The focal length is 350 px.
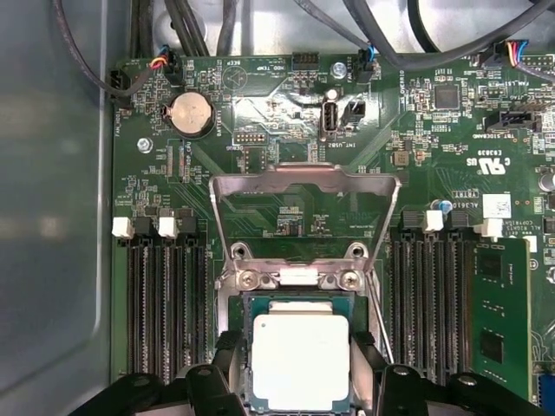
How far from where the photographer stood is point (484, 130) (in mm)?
163

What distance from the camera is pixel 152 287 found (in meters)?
0.162

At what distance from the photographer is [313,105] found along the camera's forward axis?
0.166m

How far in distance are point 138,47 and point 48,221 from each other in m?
0.109

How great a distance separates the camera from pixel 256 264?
160 millimetres

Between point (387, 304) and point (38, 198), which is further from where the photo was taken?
point (387, 304)

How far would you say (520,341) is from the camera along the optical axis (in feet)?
0.421

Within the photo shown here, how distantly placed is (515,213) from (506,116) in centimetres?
4.5

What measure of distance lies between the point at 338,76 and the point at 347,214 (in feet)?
0.219

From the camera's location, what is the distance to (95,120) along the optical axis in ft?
0.518

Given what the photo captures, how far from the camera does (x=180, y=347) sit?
0.162 meters

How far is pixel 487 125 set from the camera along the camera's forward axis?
161 millimetres

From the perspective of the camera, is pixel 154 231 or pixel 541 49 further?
pixel 541 49

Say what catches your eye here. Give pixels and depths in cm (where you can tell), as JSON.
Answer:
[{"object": "thin wire locking lever", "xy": [377, 312]}, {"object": "cpu cover", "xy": [303, 180]}, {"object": "green memory stick", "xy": [502, 302], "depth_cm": 13.6}]

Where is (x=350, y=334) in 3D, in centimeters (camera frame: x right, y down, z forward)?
(3.3, 5.4, 15.1)

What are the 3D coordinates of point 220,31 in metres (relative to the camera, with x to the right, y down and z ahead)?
(-0.029, -0.097, 0.183)

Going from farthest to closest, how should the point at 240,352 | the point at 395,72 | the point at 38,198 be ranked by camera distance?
1. the point at 395,72
2. the point at 240,352
3. the point at 38,198

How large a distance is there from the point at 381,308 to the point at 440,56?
12.0 centimetres
